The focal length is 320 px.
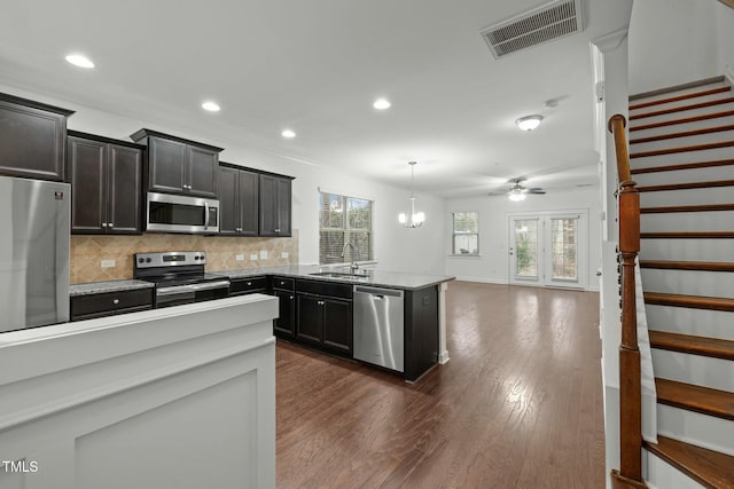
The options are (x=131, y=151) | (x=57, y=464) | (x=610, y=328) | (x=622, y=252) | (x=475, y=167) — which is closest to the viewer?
(x=57, y=464)

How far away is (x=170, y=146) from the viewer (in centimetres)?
358

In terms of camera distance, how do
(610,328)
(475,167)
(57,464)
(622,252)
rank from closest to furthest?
1. (57,464)
2. (622,252)
3. (610,328)
4. (475,167)

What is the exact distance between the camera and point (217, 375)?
1004 millimetres

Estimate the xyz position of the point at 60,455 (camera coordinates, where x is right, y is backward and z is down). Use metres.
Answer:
(-0.68, -0.70, 0.47)

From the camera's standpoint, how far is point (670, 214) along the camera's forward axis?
7.91 feet

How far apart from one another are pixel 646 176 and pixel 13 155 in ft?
17.2

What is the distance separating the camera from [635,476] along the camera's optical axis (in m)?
1.48

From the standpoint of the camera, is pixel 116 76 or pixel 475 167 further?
pixel 475 167

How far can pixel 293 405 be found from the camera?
2.58 m

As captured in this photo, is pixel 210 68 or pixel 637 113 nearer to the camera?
pixel 210 68

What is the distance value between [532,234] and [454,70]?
772 centimetres

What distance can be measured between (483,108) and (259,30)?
2.39 metres

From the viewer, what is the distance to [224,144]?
465 cm

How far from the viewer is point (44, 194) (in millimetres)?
2514

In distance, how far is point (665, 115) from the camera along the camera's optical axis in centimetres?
334

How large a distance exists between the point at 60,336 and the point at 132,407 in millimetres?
262

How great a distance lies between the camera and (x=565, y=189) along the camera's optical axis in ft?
28.0

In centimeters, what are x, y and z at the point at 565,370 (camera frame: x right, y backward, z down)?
(203, -325, 129)

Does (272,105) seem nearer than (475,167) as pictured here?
Yes

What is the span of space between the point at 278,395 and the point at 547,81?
3738 millimetres

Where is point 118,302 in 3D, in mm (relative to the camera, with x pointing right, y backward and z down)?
(-2318, -2977, 546)

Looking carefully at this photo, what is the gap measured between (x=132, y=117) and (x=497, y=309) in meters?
6.29
